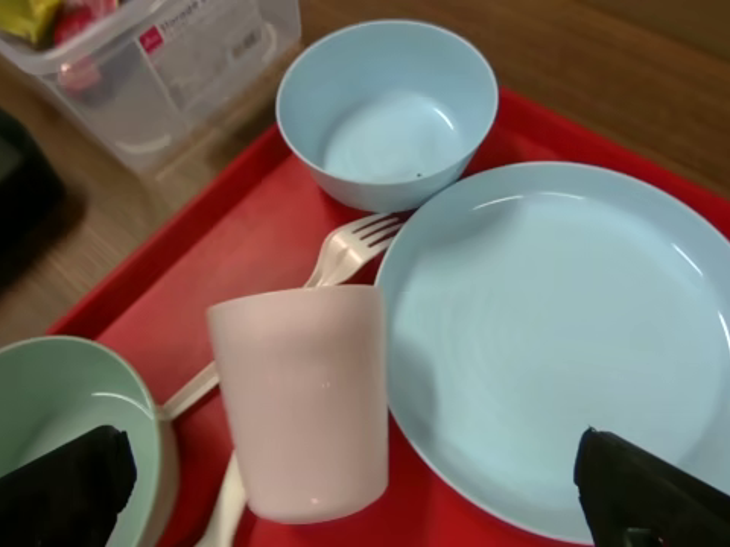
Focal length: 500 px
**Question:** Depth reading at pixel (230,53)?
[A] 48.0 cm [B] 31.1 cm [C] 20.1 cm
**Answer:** [B] 31.1 cm

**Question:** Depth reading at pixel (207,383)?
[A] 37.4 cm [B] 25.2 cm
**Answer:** [B] 25.2 cm

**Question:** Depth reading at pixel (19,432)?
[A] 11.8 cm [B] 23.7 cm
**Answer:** [B] 23.7 cm

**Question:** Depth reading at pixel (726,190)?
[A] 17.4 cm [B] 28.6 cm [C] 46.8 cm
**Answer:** [B] 28.6 cm

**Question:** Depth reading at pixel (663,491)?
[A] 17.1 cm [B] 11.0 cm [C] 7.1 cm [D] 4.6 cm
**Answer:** [C] 7.1 cm

